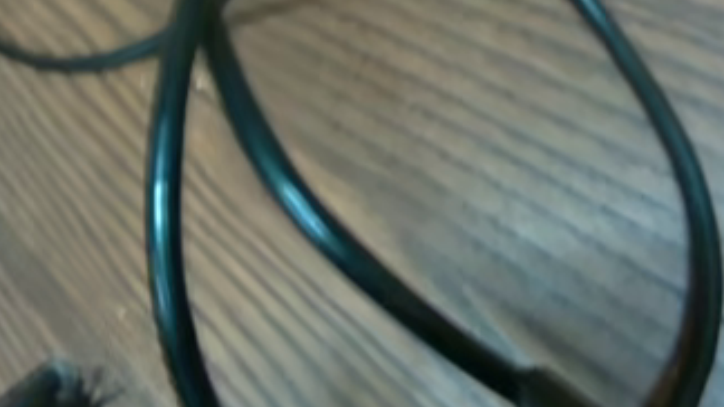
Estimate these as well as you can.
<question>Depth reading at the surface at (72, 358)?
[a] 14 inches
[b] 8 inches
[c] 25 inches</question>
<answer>b</answer>
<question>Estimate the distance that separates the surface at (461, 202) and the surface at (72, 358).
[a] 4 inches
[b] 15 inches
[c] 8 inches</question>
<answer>a</answer>
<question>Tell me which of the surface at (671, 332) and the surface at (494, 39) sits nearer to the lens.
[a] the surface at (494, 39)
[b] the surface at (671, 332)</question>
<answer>b</answer>
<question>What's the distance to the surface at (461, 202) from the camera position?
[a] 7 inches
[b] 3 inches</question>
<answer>a</answer>
